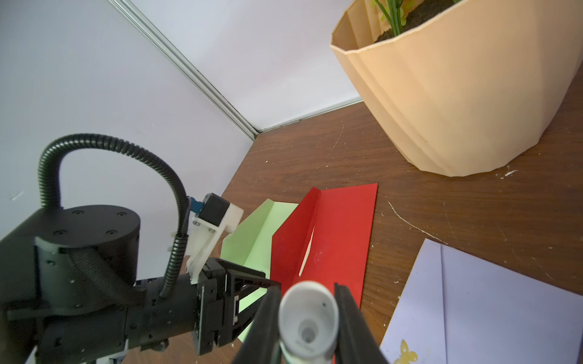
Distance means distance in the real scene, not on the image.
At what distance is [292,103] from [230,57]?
0.681 feet

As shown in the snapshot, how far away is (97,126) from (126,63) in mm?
182

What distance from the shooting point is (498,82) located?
0.480 ft

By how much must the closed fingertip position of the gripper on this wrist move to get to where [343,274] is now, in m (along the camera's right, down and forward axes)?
(0.061, 0.068, 0.187)

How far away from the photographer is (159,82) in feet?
1.984

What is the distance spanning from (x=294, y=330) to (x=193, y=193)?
2.330ft

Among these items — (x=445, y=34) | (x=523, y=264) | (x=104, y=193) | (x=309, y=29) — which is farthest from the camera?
(x=104, y=193)

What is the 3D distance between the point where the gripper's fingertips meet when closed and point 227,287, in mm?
165

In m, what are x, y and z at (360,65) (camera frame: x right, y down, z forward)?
(0.051, -0.093, 0.170)

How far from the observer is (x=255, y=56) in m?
0.529

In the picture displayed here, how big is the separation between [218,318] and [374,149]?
0.344m

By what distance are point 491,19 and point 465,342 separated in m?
0.233

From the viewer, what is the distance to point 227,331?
0.209m

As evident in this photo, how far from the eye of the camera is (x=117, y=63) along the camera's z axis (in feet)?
1.764

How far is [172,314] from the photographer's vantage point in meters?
0.200

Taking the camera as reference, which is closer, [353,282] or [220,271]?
[220,271]

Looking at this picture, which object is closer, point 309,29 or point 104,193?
point 309,29

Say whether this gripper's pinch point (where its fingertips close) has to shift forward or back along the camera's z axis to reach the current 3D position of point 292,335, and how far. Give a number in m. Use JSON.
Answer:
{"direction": "back", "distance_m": 0.029}

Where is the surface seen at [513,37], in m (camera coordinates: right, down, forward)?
(0.134, -0.086, 0.125)

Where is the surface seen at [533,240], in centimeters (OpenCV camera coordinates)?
(21.9, 5.0, 18.6)

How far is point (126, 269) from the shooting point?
16.3 cm

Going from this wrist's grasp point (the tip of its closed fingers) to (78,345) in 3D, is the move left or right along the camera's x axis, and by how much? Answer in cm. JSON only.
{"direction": "left", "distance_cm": 17.7}

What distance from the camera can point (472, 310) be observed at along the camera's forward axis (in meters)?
0.187

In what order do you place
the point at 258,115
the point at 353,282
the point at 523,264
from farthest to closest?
the point at 258,115 → the point at 353,282 → the point at 523,264

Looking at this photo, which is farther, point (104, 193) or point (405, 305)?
point (104, 193)

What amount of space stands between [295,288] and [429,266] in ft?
0.725

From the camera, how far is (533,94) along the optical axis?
0.157 m
